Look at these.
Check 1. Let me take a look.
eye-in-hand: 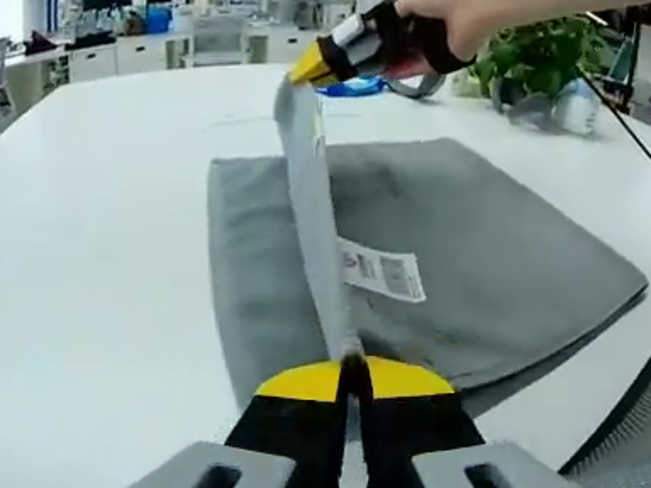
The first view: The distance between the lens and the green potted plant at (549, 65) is 62.8 centimeters.
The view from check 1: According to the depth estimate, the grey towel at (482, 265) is 27.0 centimeters from the camera.
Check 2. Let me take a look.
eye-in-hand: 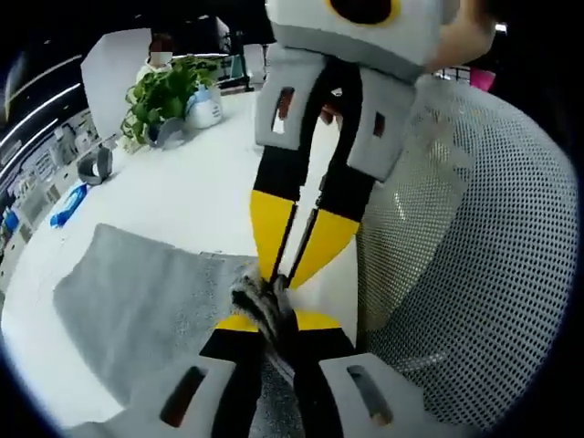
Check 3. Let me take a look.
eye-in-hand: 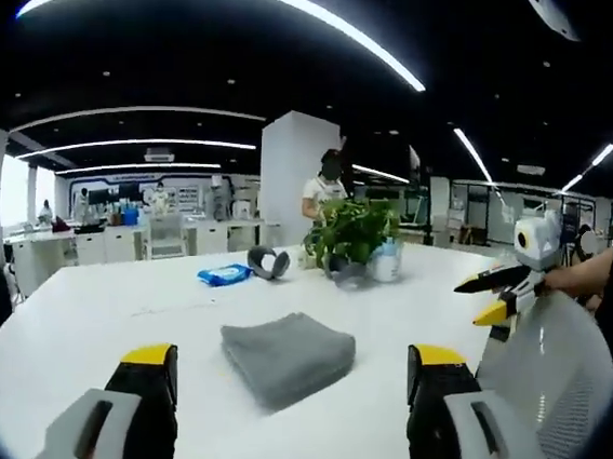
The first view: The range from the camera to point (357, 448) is 15.3 centimeters.
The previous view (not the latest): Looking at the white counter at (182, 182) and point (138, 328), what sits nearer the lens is point (138, 328).
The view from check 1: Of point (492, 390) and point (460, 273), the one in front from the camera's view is point (492, 390).
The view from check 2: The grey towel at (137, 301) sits 14.3 centimeters from the camera.
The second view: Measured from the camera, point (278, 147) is 8.8 centimeters away.
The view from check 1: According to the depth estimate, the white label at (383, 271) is 26.1 centimeters from the camera.
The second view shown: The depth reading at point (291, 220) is 9.6 centimeters.
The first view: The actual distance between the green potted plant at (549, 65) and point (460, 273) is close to 69.3 centimeters.
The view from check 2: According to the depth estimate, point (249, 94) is 123.9 centimeters from the camera.
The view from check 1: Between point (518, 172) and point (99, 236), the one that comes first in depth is point (99, 236).
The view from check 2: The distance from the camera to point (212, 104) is 53.3 centimeters.
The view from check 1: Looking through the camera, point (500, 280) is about 25.4 centimeters away.
